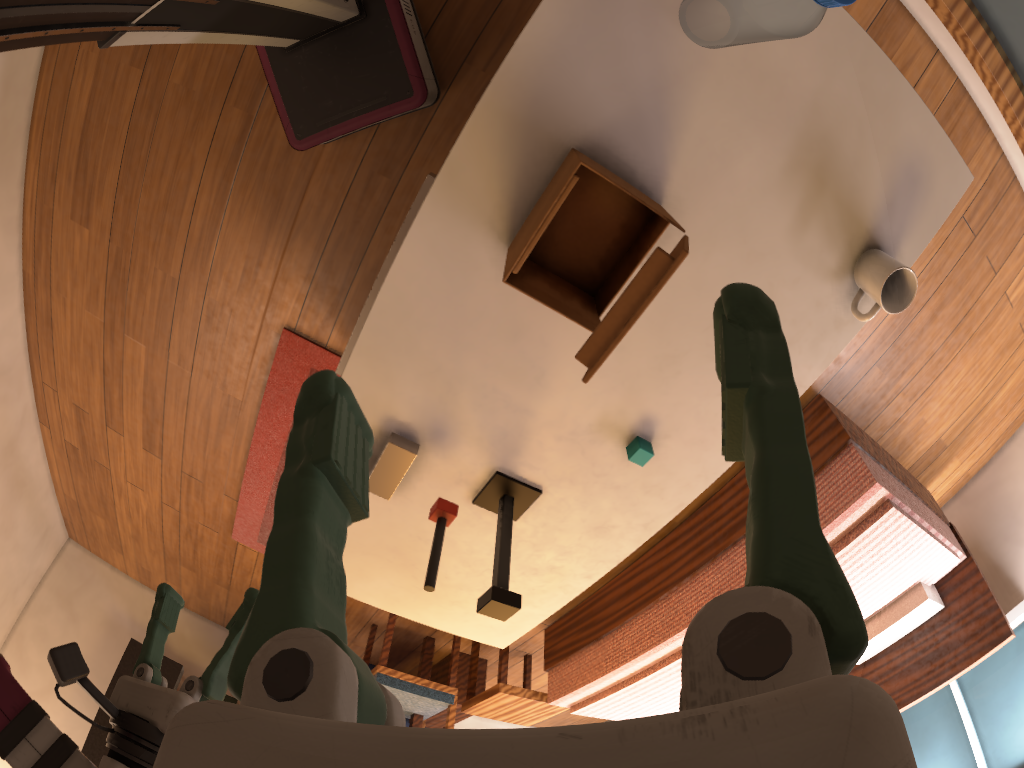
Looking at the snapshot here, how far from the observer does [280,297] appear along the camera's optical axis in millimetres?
1577

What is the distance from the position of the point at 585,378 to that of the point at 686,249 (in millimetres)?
139

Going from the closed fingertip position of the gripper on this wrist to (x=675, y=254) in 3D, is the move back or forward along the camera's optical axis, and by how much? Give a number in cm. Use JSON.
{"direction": "forward", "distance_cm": 25.9}

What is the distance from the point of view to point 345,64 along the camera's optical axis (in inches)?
37.77

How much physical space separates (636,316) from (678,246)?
3.86 inches

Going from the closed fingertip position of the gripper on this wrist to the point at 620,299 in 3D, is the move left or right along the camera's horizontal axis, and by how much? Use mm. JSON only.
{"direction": "right", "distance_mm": 83}

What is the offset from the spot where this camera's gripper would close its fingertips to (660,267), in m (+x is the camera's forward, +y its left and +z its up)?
(0.234, -0.111, 0.087)

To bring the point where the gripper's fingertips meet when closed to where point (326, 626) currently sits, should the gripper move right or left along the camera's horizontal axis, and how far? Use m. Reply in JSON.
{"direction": "left", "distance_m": 0.038}

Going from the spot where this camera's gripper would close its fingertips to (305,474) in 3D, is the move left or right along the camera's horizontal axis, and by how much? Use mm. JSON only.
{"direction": "left", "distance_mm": 51}

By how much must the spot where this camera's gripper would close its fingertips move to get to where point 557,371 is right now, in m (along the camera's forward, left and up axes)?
(0.560, -0.059, 0.014)

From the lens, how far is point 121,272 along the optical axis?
4.988 feet

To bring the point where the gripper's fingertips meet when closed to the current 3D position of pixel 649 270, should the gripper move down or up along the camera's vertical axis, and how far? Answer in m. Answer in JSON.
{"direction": "up", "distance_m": 0.085}

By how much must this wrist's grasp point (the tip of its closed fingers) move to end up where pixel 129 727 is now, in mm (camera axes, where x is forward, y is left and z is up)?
(64, 255, -229)

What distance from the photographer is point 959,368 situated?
158.1 centimetres

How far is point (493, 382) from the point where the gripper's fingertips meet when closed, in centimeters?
57.6

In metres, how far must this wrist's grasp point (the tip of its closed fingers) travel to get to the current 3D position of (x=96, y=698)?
0.357

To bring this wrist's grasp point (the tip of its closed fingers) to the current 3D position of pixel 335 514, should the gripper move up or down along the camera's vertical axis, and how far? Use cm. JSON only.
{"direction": "down", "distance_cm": 3.4}

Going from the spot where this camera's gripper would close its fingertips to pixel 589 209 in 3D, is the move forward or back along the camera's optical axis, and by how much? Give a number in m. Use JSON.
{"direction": "forward", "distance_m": 0.427}

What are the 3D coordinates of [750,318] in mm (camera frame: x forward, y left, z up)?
(106, -56, 15)
